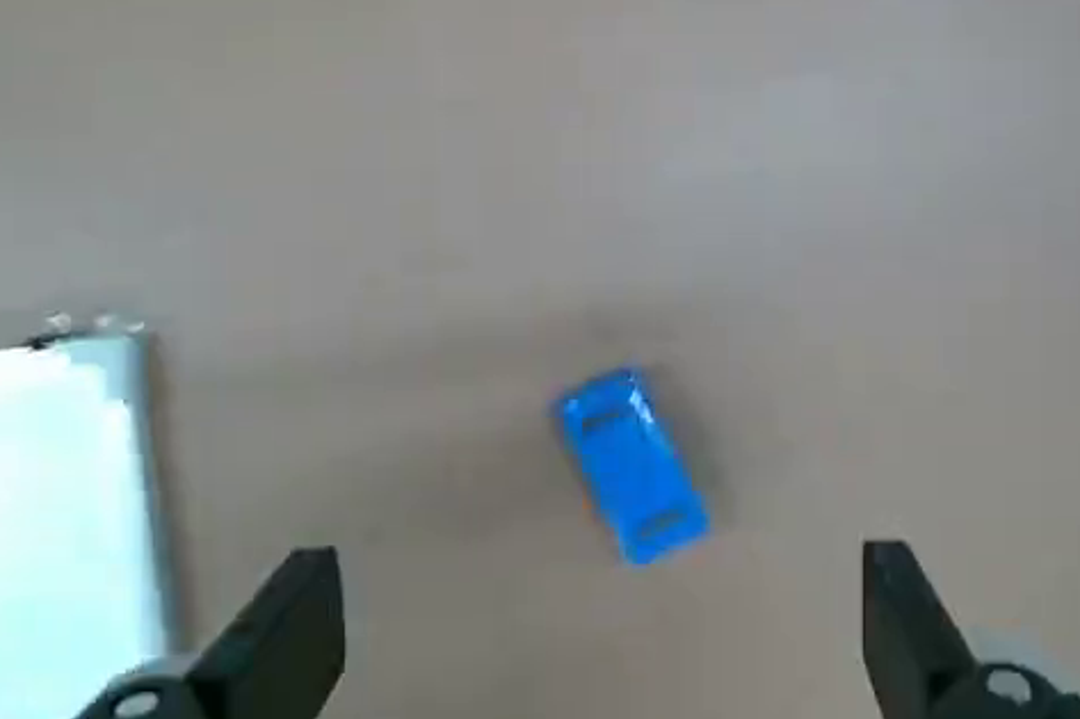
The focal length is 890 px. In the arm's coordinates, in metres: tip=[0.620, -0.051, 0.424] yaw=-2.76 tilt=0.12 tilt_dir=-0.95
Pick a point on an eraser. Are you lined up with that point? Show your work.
Eraser: pixel (629, 466)
Going straight down, the gripper lands at: (667, 329)
Gap right in the image ≈ -0.023 m
Gap up in the image ≈ -0.079 m
Image right, in the arm's axes = (cos(yaw), sin(yaw)) = (cos(-2.76), sin(-2.76)) = (-0.928, -0.372)
Image up, in the arm's axes = (-sin(yaw), cos(yaw)) = (0.372, -0.928)
Move = gap right · image right + gap up · image up = -0.023 · (-0.928, -0.372) + (-0.079) · (0.372, -0.928) = (-0.008, 0.082) m
New position = tip + move = (0.620, -0.051) + (-0.008, 0.082) = (0.612, 0.031) m
Distance to move = √((-0.008)² + 0.082²) = 0.082 m
Lined up (within 0.02 m)? 0.082 ≥ 0.02, so no
